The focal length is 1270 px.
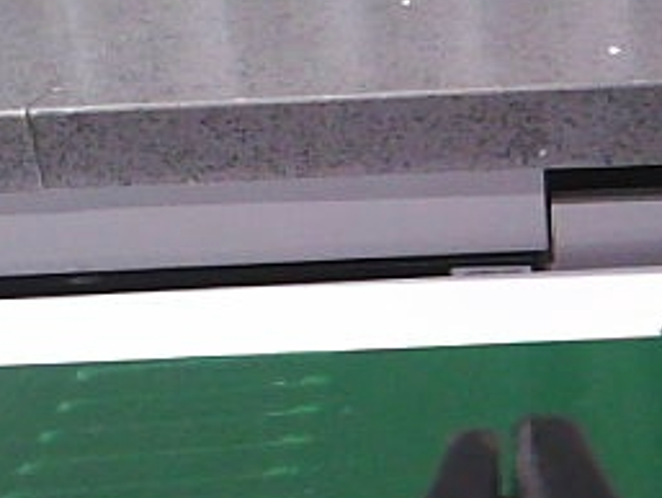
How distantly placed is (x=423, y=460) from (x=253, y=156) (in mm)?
254

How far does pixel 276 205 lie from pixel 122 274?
88mm

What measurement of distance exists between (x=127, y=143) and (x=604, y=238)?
0.222 metres

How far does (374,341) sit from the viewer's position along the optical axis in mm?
550

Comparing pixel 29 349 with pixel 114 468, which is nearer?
pixel 114 468

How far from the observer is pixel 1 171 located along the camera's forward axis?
60.1 centimetres

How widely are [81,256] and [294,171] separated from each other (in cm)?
12.6

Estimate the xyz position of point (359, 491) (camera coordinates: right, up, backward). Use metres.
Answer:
(0.008, -0.064, -0.344)

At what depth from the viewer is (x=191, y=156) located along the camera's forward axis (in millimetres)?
582

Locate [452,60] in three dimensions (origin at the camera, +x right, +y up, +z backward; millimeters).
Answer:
(56, 88, -587)

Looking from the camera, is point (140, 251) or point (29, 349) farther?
point (140, 251)

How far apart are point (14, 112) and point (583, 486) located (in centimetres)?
52.2

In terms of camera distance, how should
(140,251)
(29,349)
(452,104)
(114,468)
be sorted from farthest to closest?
(140,251)
(29,349)
(452,104)
(114,468)

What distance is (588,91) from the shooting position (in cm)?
53.5

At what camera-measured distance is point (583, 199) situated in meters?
0.585

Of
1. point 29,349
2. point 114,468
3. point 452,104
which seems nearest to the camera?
point 114,468

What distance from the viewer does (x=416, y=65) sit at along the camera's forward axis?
0.585 m

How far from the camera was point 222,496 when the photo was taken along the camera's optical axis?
351 millimetres

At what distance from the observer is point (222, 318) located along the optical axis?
590 mm

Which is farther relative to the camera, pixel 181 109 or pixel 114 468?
pixel 181 109

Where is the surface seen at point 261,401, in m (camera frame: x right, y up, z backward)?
(-0.020, -0.045, -0.390)

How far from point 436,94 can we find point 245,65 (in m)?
0.110

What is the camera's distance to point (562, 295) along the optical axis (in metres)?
0.565
